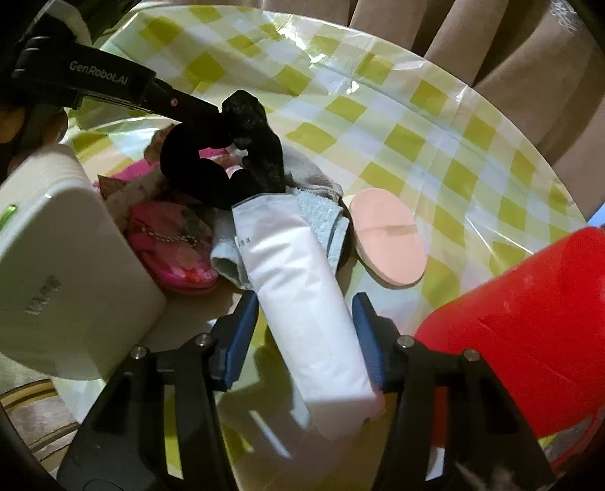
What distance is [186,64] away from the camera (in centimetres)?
25.0

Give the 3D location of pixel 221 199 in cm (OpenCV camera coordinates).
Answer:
(-5.8, -2.7, 15.0)

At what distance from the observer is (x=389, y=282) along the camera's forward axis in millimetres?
183

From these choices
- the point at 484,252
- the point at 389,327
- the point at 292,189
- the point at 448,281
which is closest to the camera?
the point at 389,327

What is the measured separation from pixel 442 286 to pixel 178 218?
24.1 centimetres

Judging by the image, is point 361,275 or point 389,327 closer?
point 389,327

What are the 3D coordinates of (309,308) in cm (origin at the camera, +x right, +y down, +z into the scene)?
(0.2, 3.2, 10.4)

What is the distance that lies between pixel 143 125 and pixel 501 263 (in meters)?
0.54

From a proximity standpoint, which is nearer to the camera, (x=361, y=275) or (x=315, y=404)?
(x=315, y=404)

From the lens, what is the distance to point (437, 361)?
6.7cm

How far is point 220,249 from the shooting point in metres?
0.14

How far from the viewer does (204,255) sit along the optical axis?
135 millimetres

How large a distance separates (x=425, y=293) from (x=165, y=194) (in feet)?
0.79

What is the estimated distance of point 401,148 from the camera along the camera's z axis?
0.33 meters

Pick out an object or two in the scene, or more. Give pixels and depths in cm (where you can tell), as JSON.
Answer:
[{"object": "pink pouch", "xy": [170, 249], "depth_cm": 11.6}, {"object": "checked tablecloth", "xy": [434, 125], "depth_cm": 32.6}, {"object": "white box", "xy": [64, 272]}, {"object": "red flask", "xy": [529, 340]}, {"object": "long white soft packet", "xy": [302, 295], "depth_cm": 10.7}, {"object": "peach oval puff", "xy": [389, 241], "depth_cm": 19.6}]

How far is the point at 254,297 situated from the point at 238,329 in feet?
0.09

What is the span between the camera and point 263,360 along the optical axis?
13.1 cm

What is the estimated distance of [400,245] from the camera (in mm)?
198
